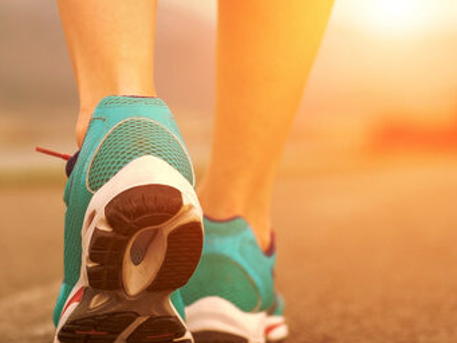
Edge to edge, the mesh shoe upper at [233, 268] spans 9.4 centimetres.
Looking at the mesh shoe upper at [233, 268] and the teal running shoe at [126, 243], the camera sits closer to the teal running shoe.
